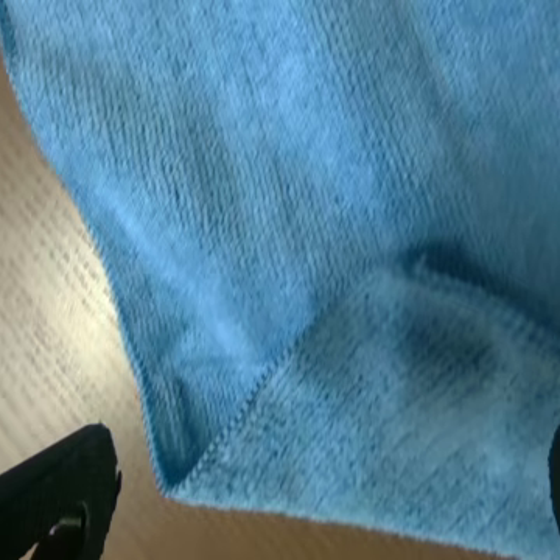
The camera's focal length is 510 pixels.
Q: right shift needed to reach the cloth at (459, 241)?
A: yes
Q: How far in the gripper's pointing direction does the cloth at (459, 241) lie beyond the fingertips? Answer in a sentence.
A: Along where the gripper points, the separation between its tips and the cloth at (459, 241) is 6.8 cm.
